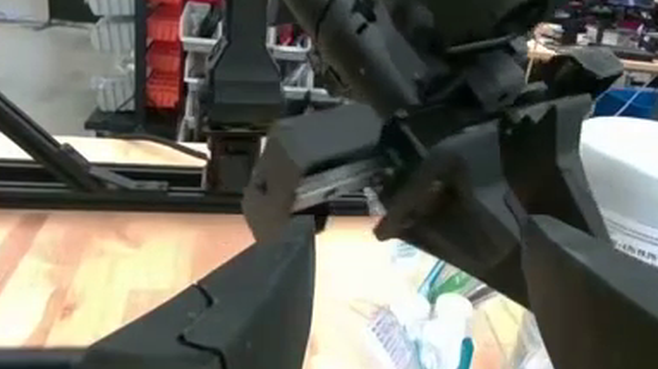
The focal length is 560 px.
Query: checking depth order, the spot at pixel x=430, y=36 or the spot at pixel x=35, y=332 nearer the camera?
Result: the spot at pixel x=430, y=36
Query: checking depth order, the spot at pixel x=248, y=316 or the spot at pixel x=533, y=275 nearer the camera?
Result: the spot at pixel x=248, y=316
Query: checking depth order, the spot at pixel x=358, y=79 or the spot at pixel x=349, y=287 nearer the camera?
Result: the spot at pixel x=358, y=79
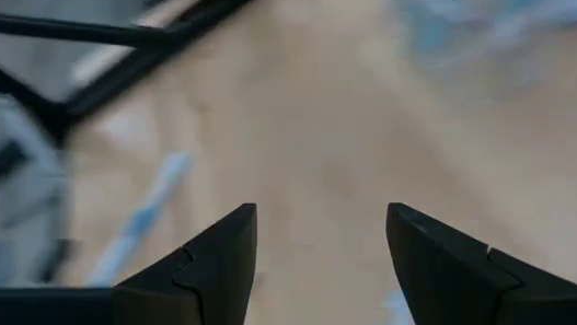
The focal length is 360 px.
Query: checking depth order, the spot at pixel x=487, y=201 or the spot at pixel x=461, y=84 nearer the camera?
Result: the spot at pixel x=487, y=201
Query: checking depth order, the spot at pixel x=378, y=297 or the spot at pixel x=372, y=138 nearer the camera?
Result: the spot at pixel x=378, y=297
Query: checking depth order, the spot at pixel x=19, y=182 or the spot at pixel x=286, y=36 nearer the camera?
Result: the spot at pixel x=286, y=36
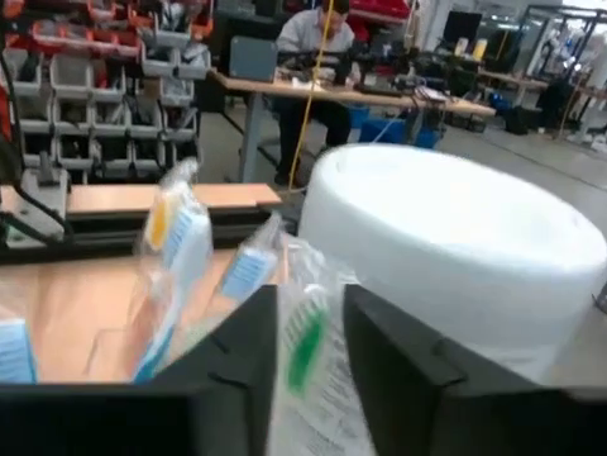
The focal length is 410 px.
Query: checking depth order, the spot at pixel x=431, y=360 or the spot at pixel x=288, y=61 nearer the camera?
Result: the spot at pixel x=431, y=360
Query: checking depth order, the spot at pixel x=190, y=70 or the spot at pixel x=337, y=61 nearer the camera?
Result: the spot at pixel x=190, y=70
Query: checking depth order, the spot at pixel x=324, y=291 or the spot at pixel x=603, y=43 nearer the camera?
Result: the spot at pixel x=324, y=291
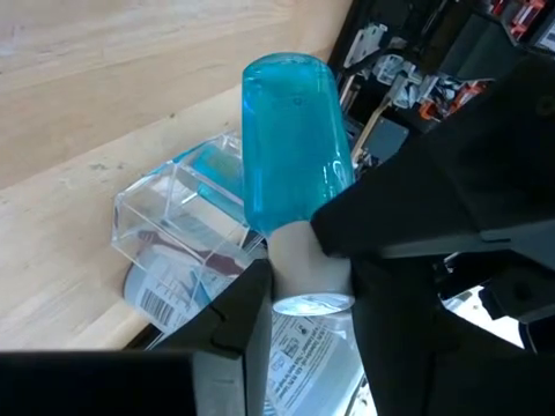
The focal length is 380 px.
Query: checking depth order, the spot at pixel x=145, y=282 or the spot at pixel x=230, y=309 nearer the camera?
Result: the spot at pixel x=230, y=309
Query: checking depth order, the spot at pixel x=121, y=164 or the spot at pixel x=254, y=41 nearer the camera?
Result: the spot at pixel x=121, y=164
Query: checking depth order, the spot at pixel x=254, y=190 or the spot at pixel x=287, y=351 nearer the camera?
Result: the spot at pixel x=254, y=190
